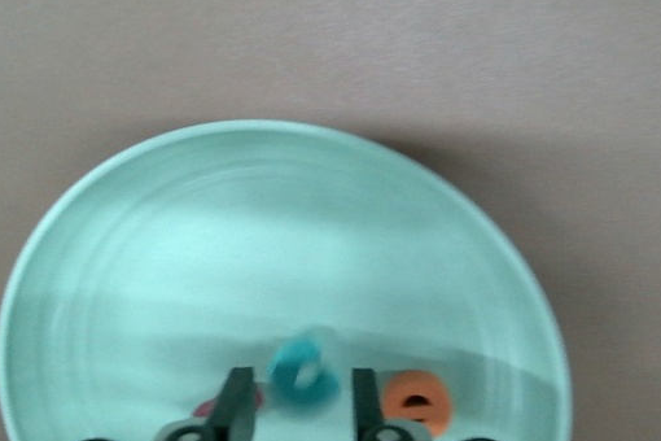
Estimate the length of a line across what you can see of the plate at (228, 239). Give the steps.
Actual span ≈ 18.4 cm
Edges: (0, 315), (552, 315)
Apparent span = 552 - 0 = 552 px
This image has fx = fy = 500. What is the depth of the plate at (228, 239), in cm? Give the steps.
Depth = focal length · actual span / apparent span = 500 · 18.4 / 552 = 16.7 cm
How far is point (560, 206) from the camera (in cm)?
17.2
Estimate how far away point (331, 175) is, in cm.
16.8
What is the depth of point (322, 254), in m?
0.180
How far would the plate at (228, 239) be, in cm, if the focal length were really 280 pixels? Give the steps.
Depth = focal length · actual span / apparent span = 280 · 18.4 / 552 = 9.3 cm
